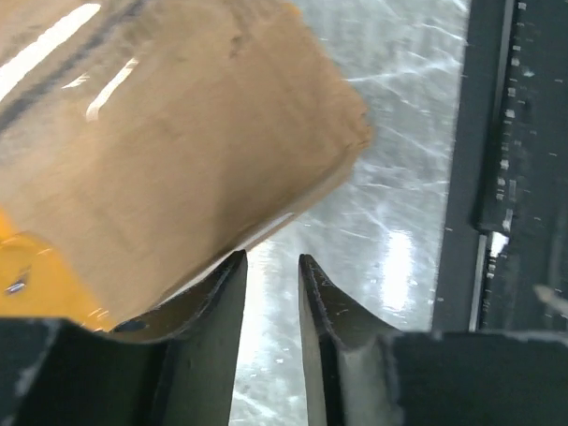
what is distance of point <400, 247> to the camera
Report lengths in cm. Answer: 29.0
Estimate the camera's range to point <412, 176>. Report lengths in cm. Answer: 28.7
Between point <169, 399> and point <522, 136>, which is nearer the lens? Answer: point <169, 399>
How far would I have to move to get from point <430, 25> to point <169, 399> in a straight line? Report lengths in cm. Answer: 31.2
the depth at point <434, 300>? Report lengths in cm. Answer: 29.1
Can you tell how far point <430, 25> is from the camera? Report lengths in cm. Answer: 28.1
